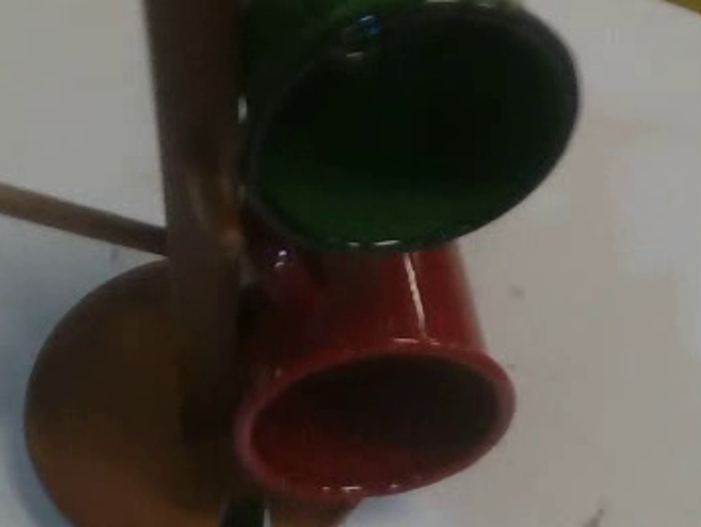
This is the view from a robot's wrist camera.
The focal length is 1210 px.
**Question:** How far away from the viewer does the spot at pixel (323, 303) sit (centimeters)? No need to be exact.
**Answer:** 39 cm

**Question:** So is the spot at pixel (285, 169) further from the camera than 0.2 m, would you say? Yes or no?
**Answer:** yes

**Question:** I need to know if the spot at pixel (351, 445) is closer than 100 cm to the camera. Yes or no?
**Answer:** yes

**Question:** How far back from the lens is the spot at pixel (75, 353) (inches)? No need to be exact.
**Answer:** 19 in

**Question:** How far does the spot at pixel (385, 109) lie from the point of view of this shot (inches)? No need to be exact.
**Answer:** 14 in

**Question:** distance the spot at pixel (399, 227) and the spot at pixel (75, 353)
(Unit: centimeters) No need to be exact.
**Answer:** 20 cm

